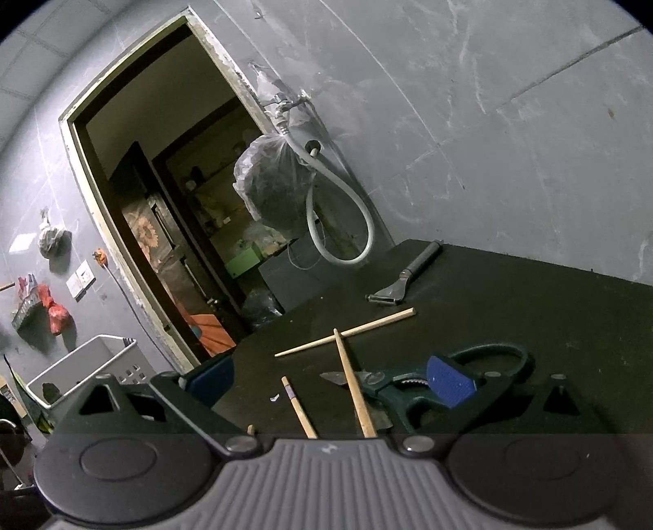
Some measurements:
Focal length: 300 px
Query: Which is nearer in depth, the metal peeler at [403, 277] or point [233, 314]? Answer in a sentence.
Result: The metal peeler at [403, 277] is closer.
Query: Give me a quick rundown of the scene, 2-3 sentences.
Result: The gripper is over a dark tabletop holding a peeler-like tool, scissors and some thin wooden sticks. Behind it is a grey tiled wall with plastic bags and a hose hanging on it. An open doorway leads to another room with a dark door.
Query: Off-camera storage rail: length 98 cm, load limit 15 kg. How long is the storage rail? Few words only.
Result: 98 cm long
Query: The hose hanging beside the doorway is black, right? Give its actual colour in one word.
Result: White
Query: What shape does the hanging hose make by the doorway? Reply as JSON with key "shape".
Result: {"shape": "loop"}
